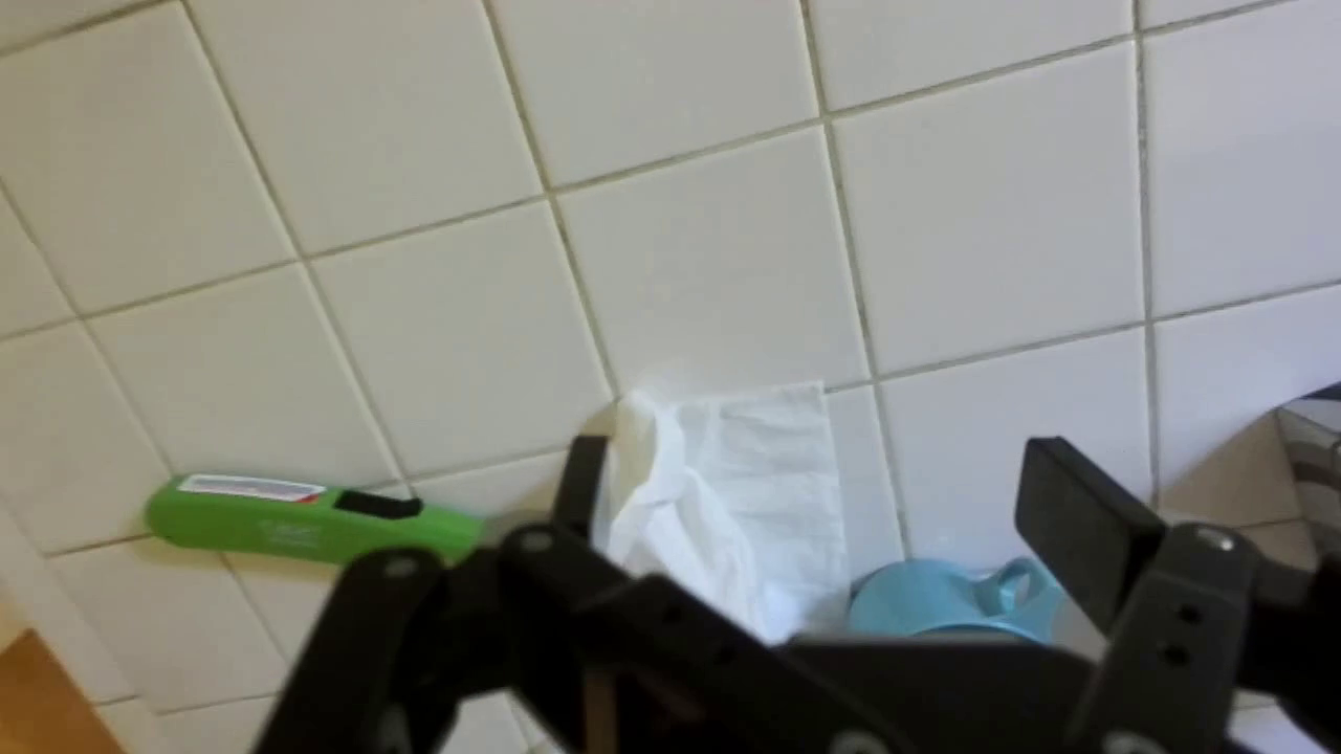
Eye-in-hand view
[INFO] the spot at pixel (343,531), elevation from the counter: 2.4 centimeters
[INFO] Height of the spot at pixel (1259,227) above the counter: 0.0 centimeters
